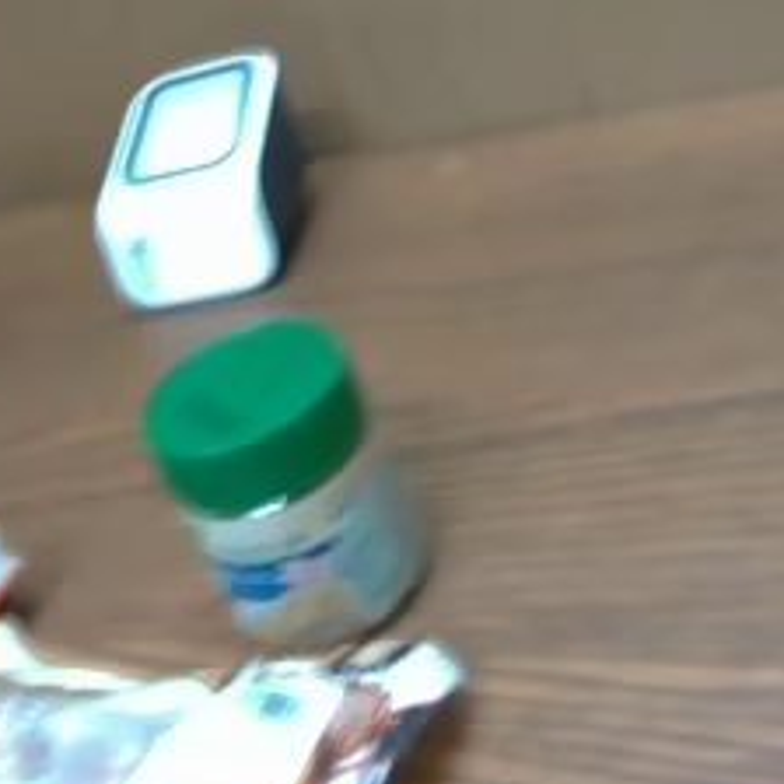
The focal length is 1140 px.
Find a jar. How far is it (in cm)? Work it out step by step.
Pixel: (278, 474)
Endpoints: (198, 532), (373, 445)
Span in the image = √((373 - 198)² + (532 - 445)²) = 195 px
Real span ≈ 5.7 cm
Distance from the camera = focal length · real span / span in the image = 1140 · 5.7 / 195 = 33.3 cm
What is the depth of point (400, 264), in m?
0.56
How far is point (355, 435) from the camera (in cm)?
33.2
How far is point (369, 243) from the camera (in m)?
0.59
